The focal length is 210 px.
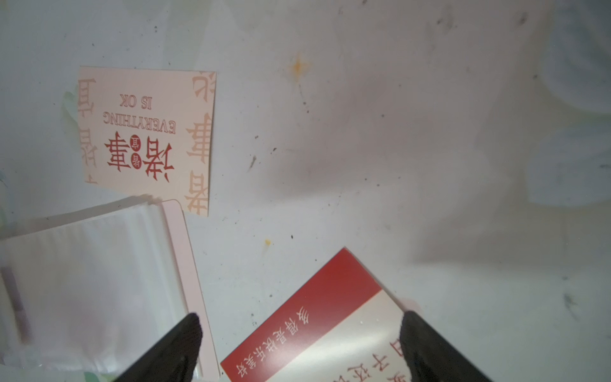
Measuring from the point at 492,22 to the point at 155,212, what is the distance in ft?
0.786

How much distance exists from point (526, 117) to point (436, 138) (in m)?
0.037

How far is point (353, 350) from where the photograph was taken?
0.142m

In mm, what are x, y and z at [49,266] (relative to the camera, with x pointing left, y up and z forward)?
(275, -68, 234)

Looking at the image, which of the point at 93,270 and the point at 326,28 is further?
the point at 93,270

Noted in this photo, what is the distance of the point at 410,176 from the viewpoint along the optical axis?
11.7 cm

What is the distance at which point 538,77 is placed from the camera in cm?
9.6

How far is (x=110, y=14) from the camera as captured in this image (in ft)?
0.565

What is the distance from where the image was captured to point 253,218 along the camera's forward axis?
0.504ft

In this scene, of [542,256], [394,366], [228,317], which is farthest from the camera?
[228,317]

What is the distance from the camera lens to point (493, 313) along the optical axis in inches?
4.45

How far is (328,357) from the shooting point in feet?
0.487

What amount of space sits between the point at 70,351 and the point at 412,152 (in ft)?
1.292

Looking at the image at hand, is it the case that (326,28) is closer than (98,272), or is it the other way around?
(326,28)

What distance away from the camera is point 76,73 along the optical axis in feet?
0.638

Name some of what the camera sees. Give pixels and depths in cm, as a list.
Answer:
- open pink album (178, 251): 18.0 cm

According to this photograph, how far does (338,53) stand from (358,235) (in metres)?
0.099

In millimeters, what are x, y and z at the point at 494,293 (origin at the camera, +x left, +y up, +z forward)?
(-102, -46, 112)
